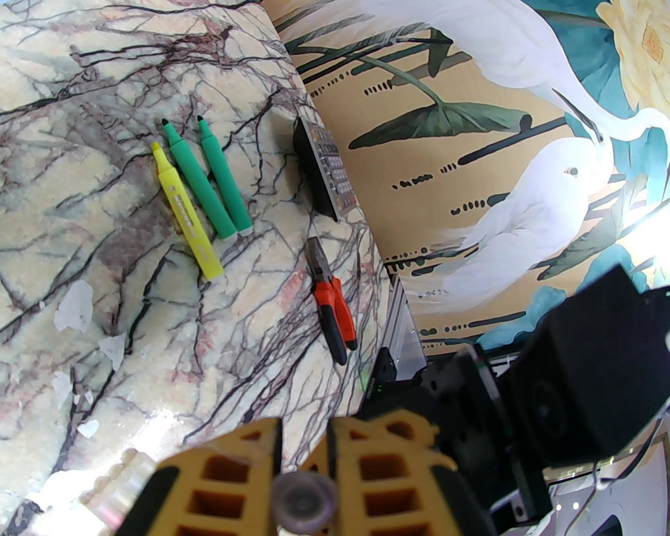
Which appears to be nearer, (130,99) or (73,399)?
(73,399)

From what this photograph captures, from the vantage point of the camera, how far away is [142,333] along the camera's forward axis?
21.4 centimetres

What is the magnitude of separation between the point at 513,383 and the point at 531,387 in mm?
14

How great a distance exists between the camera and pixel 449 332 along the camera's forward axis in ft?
2.54

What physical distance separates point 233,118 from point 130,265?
0.705ft

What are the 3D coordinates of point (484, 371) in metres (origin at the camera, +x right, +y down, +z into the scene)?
(0.074, 0.047, 0.123)

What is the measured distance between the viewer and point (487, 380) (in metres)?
0.12

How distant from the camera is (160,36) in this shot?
276 millimetres

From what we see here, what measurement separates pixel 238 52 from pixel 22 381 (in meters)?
0.44

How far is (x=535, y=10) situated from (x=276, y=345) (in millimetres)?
693

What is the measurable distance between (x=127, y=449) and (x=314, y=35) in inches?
26.46

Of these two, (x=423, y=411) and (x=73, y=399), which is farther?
(x=73, y=399)

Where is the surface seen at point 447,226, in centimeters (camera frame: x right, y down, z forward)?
(28.8, -6.1, 65.6)

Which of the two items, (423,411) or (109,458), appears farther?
(109,458)

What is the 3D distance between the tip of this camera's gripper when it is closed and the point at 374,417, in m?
0.05

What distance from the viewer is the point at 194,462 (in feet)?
0.20

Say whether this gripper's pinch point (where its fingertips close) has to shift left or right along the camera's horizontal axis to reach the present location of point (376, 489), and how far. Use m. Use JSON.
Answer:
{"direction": "right", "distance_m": 0.019}

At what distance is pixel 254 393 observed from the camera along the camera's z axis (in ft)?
0.95

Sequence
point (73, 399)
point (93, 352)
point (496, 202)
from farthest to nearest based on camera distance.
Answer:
1. point (496, 202)
2. point (93, 352)
3. point (73, 399)

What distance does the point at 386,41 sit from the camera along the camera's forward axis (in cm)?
52.2

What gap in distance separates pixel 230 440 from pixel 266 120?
408mm

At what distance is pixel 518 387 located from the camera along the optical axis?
3.21 inches

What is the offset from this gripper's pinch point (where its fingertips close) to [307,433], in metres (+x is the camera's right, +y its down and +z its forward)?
(0.009, 0.142, 0.248)

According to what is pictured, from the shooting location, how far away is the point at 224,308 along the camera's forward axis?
0.29 metres

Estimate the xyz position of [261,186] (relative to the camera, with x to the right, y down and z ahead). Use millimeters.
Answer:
(-46, -77, 377)

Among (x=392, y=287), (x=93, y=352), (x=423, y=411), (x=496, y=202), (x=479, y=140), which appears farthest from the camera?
(x=392, y=287)

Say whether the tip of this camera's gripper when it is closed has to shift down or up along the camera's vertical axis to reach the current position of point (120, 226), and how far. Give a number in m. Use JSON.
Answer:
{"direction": "up", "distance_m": 0.067}
